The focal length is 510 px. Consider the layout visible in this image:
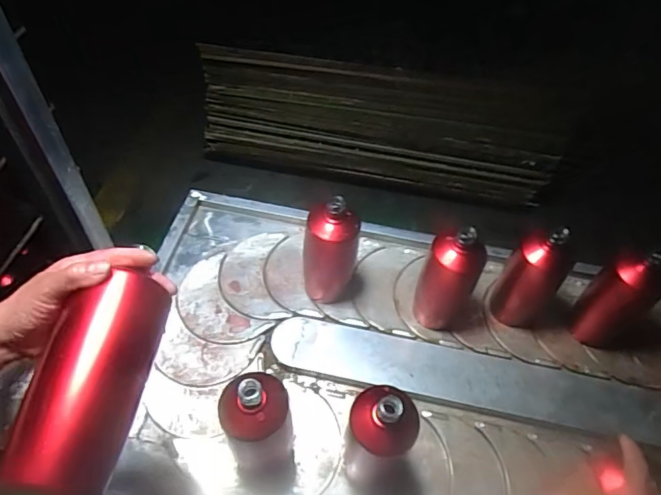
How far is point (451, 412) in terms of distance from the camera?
2.453 ft

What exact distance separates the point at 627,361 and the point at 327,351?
1.581ft

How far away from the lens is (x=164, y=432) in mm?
710

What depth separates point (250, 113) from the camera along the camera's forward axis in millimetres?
1704

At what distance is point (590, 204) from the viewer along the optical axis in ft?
5.690

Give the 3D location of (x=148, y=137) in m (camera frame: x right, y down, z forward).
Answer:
(-0.652, -0.393, 1.811)

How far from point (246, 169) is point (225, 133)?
0.214 metres

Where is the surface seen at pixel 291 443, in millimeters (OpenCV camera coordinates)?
(-53, 268, 692)

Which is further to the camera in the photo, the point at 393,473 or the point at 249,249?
the point at 249,249

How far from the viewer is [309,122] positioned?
170.9cm

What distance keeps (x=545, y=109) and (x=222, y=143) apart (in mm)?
1090

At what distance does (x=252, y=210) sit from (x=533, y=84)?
42.54 inches

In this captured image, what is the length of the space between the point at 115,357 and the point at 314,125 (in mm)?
1395

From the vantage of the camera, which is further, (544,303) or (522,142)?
(522,142)

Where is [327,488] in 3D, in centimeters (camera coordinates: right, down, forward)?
(-0.4, 32.3, 67.7)

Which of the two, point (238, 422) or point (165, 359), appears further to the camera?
point (165, 359)

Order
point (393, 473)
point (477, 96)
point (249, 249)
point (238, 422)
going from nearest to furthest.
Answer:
point (238, 422) < point (393, 473) < point (249, 249) < point (477, 96)

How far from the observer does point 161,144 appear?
5.993ft

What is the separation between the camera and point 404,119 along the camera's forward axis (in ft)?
5.519

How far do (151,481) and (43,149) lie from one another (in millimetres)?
441

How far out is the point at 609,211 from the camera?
5.647 ft

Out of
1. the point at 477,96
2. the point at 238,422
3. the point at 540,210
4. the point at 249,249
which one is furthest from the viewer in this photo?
the point at 540,210

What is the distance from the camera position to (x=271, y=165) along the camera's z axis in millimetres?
1911
